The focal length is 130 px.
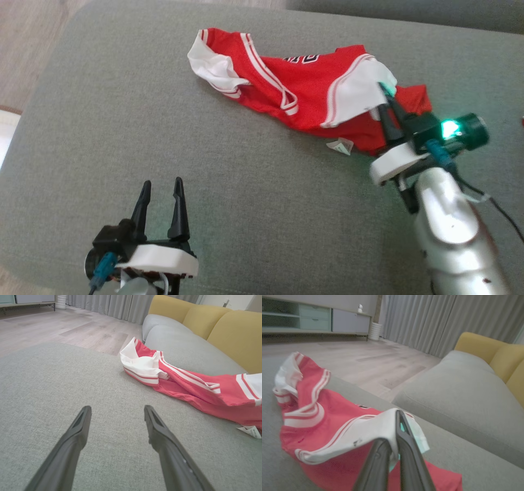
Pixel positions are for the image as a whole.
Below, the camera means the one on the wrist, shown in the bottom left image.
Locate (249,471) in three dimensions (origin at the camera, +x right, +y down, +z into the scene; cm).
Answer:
(16.5, 11.0, 18.9)

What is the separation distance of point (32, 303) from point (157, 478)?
2.614 m

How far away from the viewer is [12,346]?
1.004 meters

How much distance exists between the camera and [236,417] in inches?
9.94

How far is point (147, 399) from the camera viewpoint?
0.836 ft

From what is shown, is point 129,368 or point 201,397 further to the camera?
point 129,368

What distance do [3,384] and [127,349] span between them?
0.247 metres

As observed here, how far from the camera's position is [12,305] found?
4.878 ft

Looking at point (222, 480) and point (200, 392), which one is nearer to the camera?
point (222, 480)

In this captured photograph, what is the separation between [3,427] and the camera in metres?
0.146

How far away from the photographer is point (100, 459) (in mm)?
149

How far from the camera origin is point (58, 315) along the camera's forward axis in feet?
7.161

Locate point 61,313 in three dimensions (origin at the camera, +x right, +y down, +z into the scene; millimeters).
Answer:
(-1280, -1493, 2373)

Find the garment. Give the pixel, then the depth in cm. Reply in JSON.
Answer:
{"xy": [188, 387], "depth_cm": 26.3}

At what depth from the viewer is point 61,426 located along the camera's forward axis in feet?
0.546

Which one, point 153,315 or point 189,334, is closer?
point 189,334

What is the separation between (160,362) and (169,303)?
105.92 inches

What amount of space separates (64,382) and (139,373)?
0.149 meters
